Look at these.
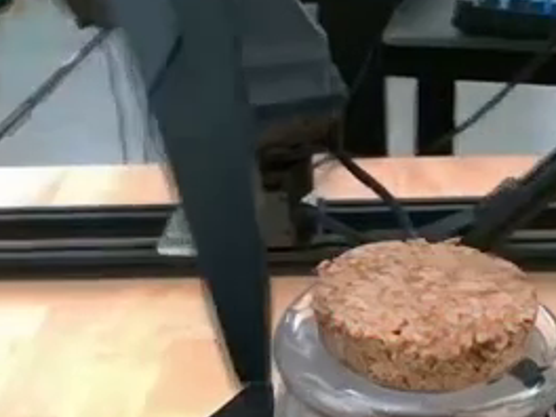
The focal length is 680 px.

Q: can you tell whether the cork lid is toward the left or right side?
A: right
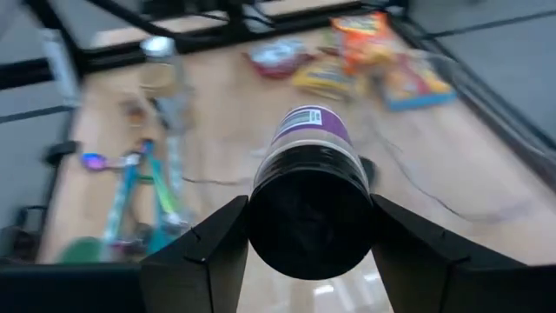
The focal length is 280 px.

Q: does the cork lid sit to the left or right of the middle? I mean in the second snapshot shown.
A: left
